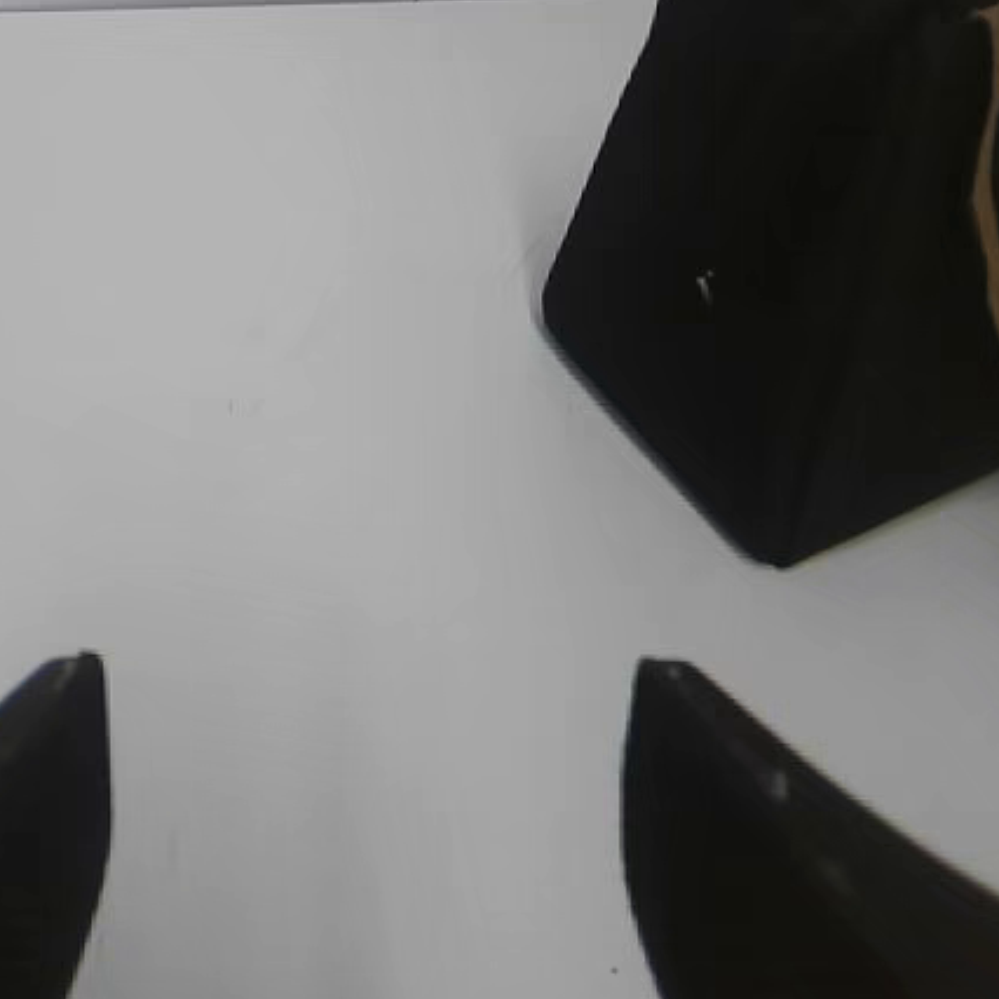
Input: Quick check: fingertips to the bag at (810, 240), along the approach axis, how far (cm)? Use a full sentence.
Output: The approach depth from the fingertips to the bag at (810, 240) is about 27.0cm.
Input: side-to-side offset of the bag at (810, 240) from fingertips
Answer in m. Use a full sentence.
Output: Lining my fingers up with the bag at (810, 240) takes a sideways move of 0.147m to the right.
